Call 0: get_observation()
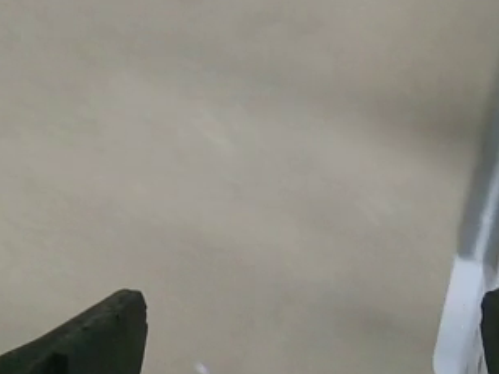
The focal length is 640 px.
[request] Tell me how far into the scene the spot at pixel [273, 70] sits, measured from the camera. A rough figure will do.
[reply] 0.21 meters
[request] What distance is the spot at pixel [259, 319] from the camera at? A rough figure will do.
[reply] 0.24 meters
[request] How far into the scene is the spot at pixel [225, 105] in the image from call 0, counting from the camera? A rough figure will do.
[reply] 0.22 meters
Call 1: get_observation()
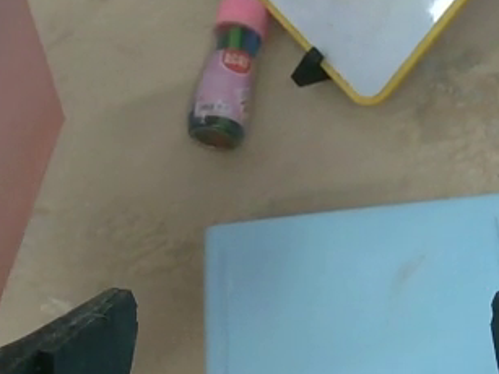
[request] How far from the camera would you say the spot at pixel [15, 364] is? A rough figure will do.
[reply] 0.10 meters
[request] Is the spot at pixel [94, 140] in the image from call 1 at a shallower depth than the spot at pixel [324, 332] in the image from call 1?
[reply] no
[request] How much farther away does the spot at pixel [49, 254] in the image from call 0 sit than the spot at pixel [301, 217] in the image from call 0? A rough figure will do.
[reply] 0.04 meters
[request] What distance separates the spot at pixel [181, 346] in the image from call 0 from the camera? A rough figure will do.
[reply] 0.26 meters
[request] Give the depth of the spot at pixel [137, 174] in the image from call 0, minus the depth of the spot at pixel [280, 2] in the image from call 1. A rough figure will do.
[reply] -0.28 meters
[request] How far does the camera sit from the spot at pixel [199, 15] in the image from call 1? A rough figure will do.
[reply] 0.57 meters
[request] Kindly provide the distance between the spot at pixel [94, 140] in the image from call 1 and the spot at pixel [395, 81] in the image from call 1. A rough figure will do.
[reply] 0.25 meters
